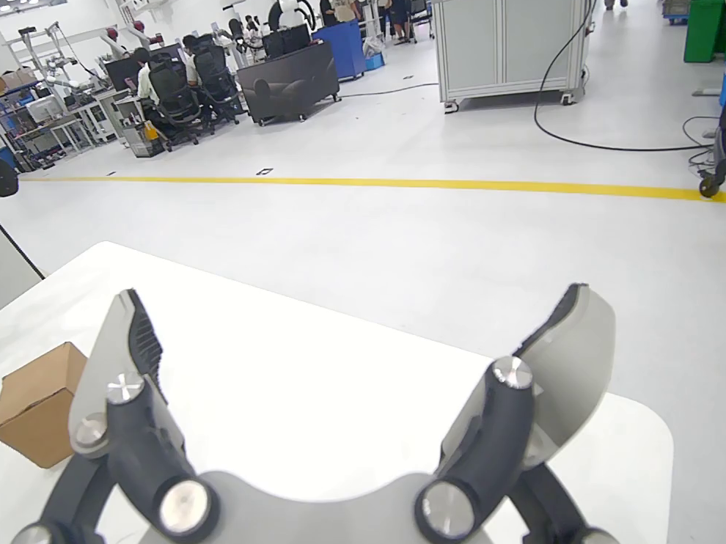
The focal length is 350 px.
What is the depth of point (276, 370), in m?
0.382
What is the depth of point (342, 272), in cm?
147.8
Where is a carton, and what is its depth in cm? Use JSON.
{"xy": [40, 413], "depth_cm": 32.0}
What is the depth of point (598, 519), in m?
0.210
